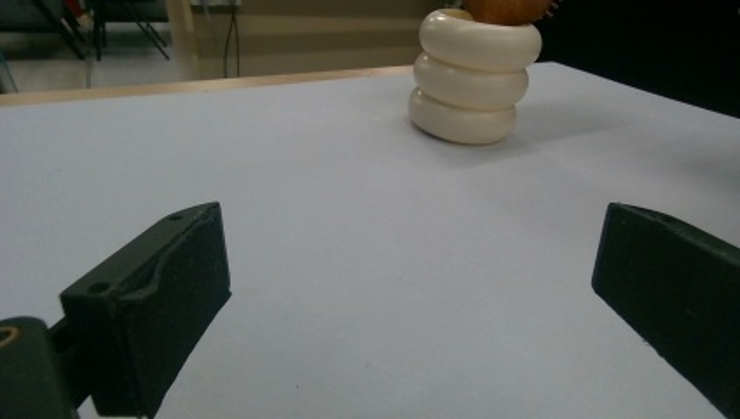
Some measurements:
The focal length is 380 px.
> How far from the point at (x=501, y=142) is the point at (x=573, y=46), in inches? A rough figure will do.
A straight line from the point at (x=573, y=46) to the point at (x=501, y=142) would be 21in long.
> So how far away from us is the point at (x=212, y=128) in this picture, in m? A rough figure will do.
The camera is separated from the point at (x=212, y=128) by 0.33m.
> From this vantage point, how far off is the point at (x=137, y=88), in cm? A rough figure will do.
Along the camera's viewing axis, the point at (x=137, y=88) is 43cm out.
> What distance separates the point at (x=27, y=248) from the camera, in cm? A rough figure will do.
Along the camera's viewing axis, the point at (x=27, y=248) is 19cm out.
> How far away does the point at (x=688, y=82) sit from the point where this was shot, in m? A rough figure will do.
In this image, the depth of the point at (x=688, y=82) is roughly 0.60m.
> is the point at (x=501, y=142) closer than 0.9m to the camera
Yes.
